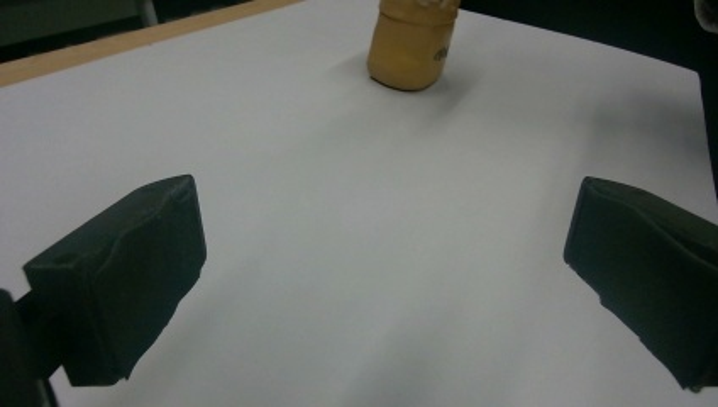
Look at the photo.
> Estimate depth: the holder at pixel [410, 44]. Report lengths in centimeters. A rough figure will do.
I'd estimate 32 cm.
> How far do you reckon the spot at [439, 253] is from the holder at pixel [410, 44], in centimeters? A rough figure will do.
~20 cm
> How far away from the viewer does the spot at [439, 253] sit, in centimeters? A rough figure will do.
Roughly 21 cm from the viewpoint.
